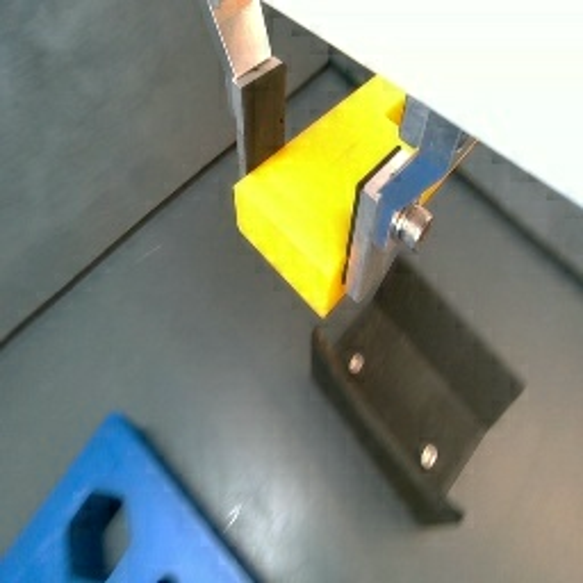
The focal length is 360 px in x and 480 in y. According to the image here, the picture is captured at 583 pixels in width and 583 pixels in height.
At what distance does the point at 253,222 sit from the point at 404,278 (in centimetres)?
18.5

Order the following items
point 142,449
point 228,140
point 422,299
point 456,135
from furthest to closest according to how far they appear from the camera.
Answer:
point 228,140, point 422,299, point 142,449, point 456,135

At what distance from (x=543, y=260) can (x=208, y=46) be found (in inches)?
14.44

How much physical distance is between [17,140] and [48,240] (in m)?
0.069

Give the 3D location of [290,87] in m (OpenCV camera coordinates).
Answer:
(0.007, -0.182, 0.418)

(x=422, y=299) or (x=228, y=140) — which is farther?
(x=228, y=140)

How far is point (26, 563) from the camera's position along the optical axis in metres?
0.224

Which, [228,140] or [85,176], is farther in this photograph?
[228,140]

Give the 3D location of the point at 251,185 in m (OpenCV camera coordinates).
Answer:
(-0.014, -0.034, 0.151)

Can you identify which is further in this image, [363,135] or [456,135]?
[363,135]

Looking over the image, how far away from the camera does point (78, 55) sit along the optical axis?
1.056 ft

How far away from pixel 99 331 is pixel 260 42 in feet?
0.900

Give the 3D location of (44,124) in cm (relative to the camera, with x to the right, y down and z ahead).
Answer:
(-21.7, -11.5, 31.8)

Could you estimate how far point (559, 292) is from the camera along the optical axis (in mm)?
320

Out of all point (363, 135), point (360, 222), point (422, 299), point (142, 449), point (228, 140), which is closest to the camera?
point (360, 222)

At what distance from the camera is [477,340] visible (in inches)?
10.67

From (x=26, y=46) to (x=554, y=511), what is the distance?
507mm

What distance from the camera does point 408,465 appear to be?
22.1 cm

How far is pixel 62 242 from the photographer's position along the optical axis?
339mm

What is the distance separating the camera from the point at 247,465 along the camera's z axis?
284 millimetres

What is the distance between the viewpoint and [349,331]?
0.312 metres

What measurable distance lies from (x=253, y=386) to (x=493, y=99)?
0.871 ft

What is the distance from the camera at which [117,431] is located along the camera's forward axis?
0.819ft
